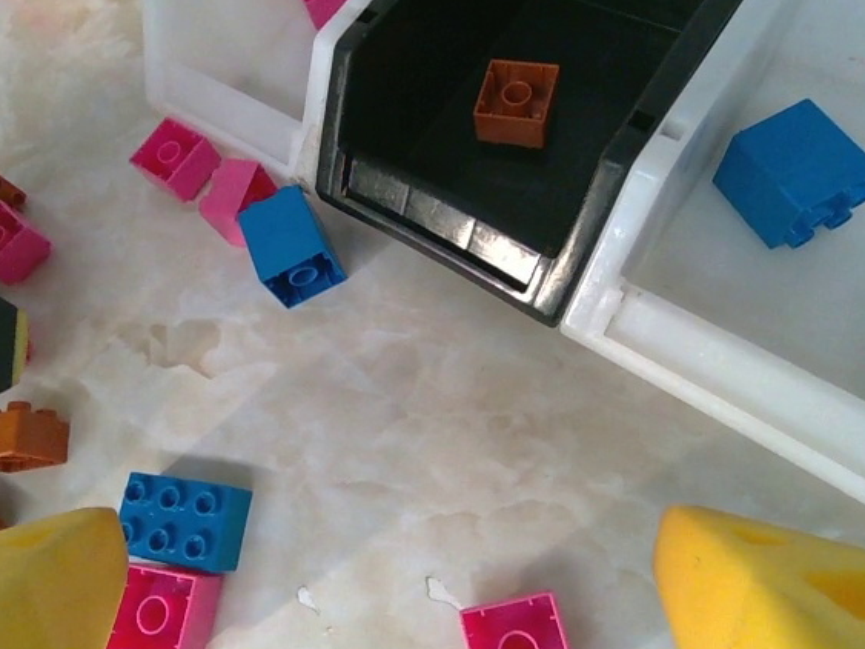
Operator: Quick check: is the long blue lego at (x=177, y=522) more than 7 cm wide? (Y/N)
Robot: N
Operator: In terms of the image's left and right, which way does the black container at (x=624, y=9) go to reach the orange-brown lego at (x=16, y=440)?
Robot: left
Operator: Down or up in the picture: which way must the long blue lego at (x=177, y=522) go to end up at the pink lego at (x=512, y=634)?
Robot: down
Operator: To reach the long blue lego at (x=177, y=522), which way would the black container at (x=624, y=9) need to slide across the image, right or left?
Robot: left
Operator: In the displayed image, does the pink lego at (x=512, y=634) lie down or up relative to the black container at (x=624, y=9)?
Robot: down
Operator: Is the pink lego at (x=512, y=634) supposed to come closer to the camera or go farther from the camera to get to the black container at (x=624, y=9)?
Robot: farther
